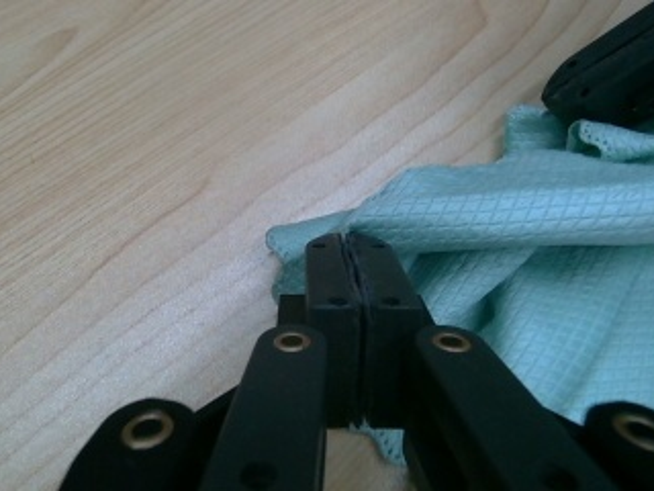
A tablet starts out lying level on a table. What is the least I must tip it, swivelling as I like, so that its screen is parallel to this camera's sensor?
25°.

